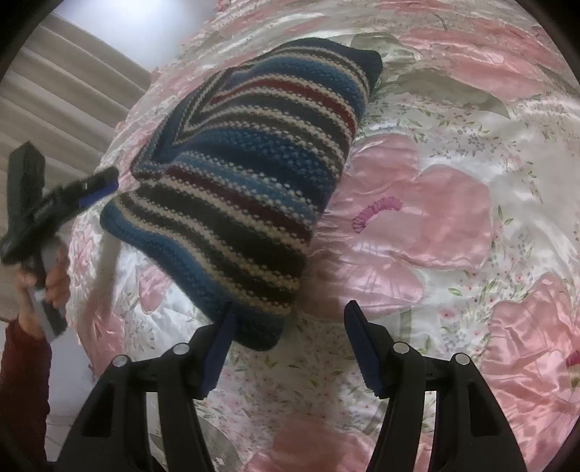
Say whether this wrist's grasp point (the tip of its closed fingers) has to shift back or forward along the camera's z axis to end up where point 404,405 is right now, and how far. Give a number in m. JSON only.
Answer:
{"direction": "back", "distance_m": 0.082}

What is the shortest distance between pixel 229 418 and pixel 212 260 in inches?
5.66

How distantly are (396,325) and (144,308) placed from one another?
265mm

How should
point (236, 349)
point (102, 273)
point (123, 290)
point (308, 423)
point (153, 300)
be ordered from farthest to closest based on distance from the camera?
point (102, 273) > point (123, 290) > point (153, 300) > point (236, 349) > point (308, 423)

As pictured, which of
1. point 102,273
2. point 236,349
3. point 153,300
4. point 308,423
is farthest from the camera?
point 102,273

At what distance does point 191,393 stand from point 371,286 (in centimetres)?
12.5

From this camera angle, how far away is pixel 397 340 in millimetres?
123

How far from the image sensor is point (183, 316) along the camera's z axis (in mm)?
195

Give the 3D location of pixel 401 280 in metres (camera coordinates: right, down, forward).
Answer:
(0.075, 0.022, 0.136)

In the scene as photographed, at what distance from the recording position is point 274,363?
5.98 inches

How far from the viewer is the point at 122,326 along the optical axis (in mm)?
235

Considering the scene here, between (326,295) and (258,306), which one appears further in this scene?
(326,295)

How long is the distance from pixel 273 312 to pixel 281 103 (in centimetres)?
14.1

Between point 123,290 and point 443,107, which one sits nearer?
point 443,107

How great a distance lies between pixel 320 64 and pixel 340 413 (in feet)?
0.849

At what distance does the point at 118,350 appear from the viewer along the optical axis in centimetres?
22.9

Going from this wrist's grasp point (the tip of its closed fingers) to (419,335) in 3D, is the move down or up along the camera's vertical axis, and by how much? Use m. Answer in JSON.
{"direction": "down", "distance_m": 0.020}

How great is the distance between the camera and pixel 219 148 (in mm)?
137

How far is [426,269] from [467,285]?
0.108ft

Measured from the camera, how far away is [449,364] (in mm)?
62

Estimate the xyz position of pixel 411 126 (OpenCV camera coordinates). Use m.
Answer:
(0.112, -0.111, 0.162)

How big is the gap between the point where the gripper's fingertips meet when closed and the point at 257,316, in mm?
23

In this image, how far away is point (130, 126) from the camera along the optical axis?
0.425m

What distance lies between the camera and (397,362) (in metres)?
0.067

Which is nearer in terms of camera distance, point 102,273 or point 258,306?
point 258,306

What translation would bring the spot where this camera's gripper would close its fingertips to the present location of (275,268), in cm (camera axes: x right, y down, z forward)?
(-0.9, -2.4, 0.3)

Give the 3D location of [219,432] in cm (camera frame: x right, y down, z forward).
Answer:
(-6.6, 17.4, 14.8)
